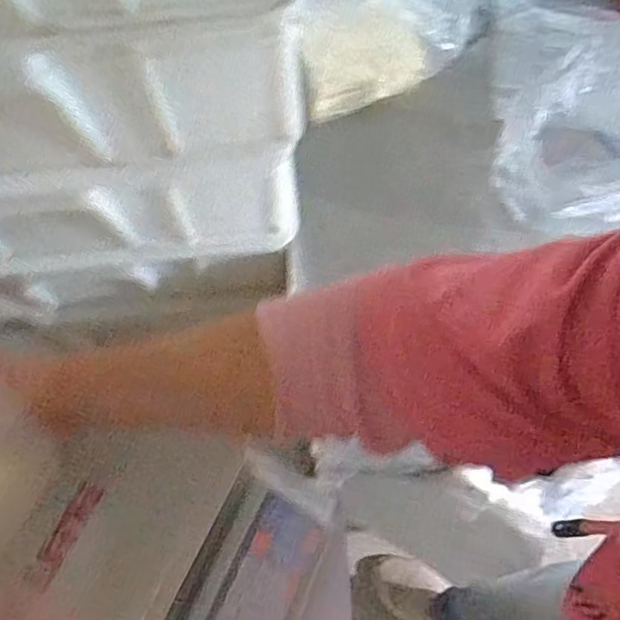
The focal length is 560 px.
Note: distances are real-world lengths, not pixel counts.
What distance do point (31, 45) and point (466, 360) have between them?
0.277 meters

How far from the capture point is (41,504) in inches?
15.41

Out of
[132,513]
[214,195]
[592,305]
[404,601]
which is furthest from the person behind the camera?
[404,601]

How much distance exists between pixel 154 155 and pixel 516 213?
16.83 inches

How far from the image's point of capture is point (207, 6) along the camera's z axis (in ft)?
0.953

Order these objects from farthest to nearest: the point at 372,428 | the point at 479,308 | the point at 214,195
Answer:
the point at 214,195, the point at 372,428, the point at 479,308

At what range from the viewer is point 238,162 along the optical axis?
0.426 meters

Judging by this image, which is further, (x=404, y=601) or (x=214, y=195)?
(x=404, y=601)

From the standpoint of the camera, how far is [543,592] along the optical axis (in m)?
0.650

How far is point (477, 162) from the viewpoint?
2.407ft

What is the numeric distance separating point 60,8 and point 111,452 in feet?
0.961

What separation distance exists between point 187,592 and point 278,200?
0.313m

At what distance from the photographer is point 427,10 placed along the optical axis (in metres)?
0.672

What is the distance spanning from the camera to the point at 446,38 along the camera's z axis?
707 millimetres

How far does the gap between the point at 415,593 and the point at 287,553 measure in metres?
0.836

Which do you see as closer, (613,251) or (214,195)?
(613,251)

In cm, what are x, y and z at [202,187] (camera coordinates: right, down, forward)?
(-8.6, -9.9, 44.5)

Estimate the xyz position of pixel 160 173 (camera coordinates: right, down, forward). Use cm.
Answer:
(-11.4, -10.4, 42.2)

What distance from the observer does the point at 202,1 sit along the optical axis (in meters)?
0.288

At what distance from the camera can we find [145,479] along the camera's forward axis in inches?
16.41

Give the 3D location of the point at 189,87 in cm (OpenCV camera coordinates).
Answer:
(-7.5, -14.0, 34.6)

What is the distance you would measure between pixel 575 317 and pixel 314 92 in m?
0.543

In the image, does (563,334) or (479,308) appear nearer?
(563,334)
